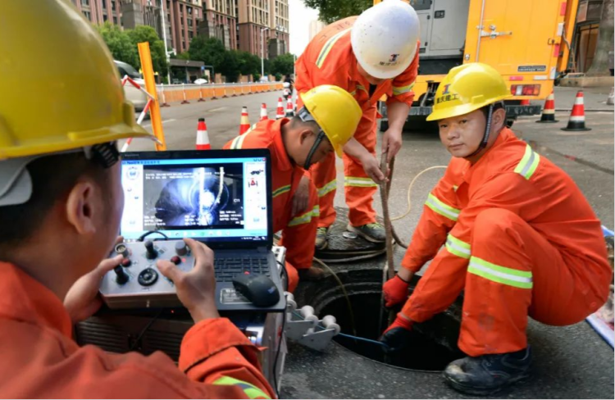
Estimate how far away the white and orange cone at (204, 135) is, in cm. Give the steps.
Opposite edges: (203, 117), (203, 150)
Physical span: about 37.3 cm
Span in pixels = 150 - 117 = 33 px
Focal length: about 410 px
Distance = focal length * physical span / span in pixels = 410 * 37.3 / 33 = 463.4 cm
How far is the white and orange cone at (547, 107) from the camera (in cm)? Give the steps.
Opposite edges: (551, 91), (555, 122)
Physical span: about 31.2 cm
Span in pixels = sqrt((555 - 551)^2 + (122 - 91)^2) = 31 px
Distance = focal length * physical span / span in pixels = 410 * 31.2 / 31 = 412.6 cm
